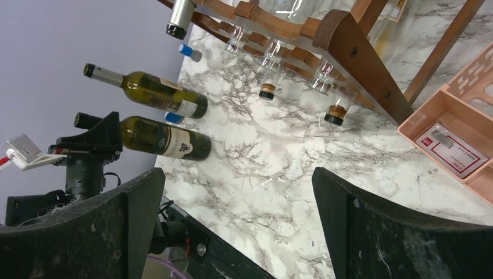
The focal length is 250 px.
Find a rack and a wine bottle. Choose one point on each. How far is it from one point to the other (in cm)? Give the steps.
Rack: pixel (319, 37), depth ~ 17.9 cm
Wine bottle: pixel (149, 90), depth ~ 57.1 cm
Gap in the image plane ~ 27.7 cm
Depth gap = 57.1 - 17.9 = 39.2 cm
Total distance = sqrt(gap in the image plane**2 + depth gap**2) = sqrt(27.7**2 + 39.2**2) = 48.0 cm
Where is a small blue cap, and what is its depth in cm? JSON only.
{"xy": [185, 49], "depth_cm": 71.7}
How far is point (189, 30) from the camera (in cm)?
83.7
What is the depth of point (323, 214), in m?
0.13
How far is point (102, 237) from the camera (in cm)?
8.5
